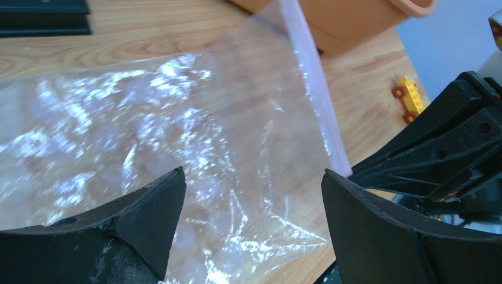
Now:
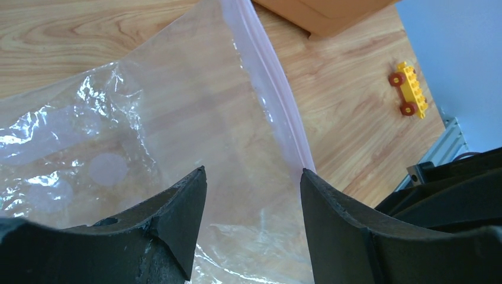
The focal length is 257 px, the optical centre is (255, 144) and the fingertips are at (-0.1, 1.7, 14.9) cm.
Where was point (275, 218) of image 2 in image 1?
[298, 204]
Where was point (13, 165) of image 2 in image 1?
[99, 150]
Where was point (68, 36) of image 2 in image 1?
[141, 52]
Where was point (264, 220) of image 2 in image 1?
[288, 205]
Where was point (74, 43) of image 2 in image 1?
[145, 58]
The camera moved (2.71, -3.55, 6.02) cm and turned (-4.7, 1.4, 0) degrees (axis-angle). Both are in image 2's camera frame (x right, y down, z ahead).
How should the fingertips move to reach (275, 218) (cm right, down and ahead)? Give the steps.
Match in image 1: (298, 204)
Lens distortion: small
Corrected for the turn = (298, 204) rotated by (4.7, -1.4, 0) degrees = (291, 182)
Disparity in y = 182 - 218 = -36 px
Pixels from centre = 182 - 144 = 38 px
Depth = (focal length × move down - pixels from centre × move ahead) / disparity = (257 × (-3.55) - 38 × 6.02) / (-36) = (-912.35 - 228.76) / (-36) = -1141.11 / (-36) = 31.7 cm
Right of the camera = (x - centre x) × depth / focal length = (275 - 255) × 31.7 / 257 = 2.5 cm
Down from the camera = (y - centre y) × depth / focal length = (218 - 144) × 31.7 / 257 = 9.1 cm
From the fingertips = (right, down, depth) - fingertips = (2.5, 9.1, 31.7) - (-0.1, 1.7, 14.9) = (2.6, 7.4, 16.8) cm
Between the fingers? no
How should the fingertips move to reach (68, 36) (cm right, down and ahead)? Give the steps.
Match in image 1: (141, 52)
Lens distortion: small
Corrected for the turn = (141, 52) rotated by (4.7, -1.4, 0) degrees = (129, 26)
Disparity in x = 129 - 68 = 61 px
Pixels from centre = 129 - 255 = -126 px
Depth = (focal length × move right - pixels from centre × move ahead) / disparity = (257 × 2.71 - (-126) × 6.02) / 61 = (696.47 - (-758.52)) / 61 = 1454.99 / 61 = 23.9 cm
Right of the camera ≈ -17.7 cm
Down from the camera ≈ -10.2 cm
From the fingertips = (right, down, depth) - fingertips = (-17.7, -10.2, 23.9) - (-0.1, 1.7, 14.9) = (-17.6, -11.9, 9.0) cm
Between the fingers? no
